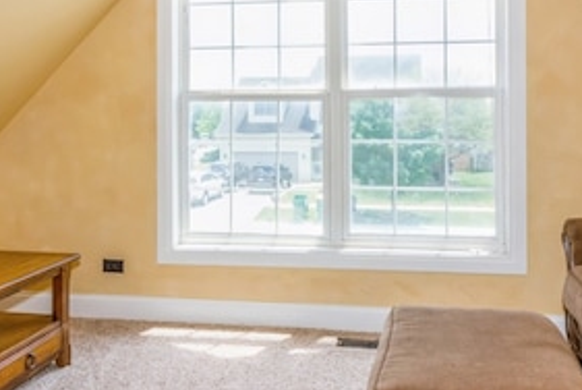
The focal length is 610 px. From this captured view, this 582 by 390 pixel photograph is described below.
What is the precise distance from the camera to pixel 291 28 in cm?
346

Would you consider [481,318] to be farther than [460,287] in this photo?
No

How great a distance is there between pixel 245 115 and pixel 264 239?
74cm

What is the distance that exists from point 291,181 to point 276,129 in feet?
1.03

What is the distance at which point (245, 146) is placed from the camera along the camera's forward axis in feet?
11.8

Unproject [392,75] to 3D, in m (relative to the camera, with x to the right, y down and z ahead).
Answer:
(0.58, -0.68, 3.37)

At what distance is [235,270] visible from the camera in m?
3.58

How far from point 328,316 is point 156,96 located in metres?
1.60

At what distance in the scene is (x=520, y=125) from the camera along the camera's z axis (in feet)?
10.4

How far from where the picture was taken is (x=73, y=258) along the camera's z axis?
2.96 m

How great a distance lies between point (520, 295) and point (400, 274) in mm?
650

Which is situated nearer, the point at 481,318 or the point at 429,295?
the point at 481,318

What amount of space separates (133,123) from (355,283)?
1.59 metres

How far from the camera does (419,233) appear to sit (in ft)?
11.2

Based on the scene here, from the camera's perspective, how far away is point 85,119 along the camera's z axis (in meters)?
3.67

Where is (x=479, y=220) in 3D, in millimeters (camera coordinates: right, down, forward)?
(1056, 136, 3349)

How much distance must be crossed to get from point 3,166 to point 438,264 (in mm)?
2665

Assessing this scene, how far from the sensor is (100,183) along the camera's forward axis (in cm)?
370

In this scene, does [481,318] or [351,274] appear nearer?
[481,318]

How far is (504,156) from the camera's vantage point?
128 inches

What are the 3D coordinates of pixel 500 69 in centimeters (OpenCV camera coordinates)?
(116, -69, 323)
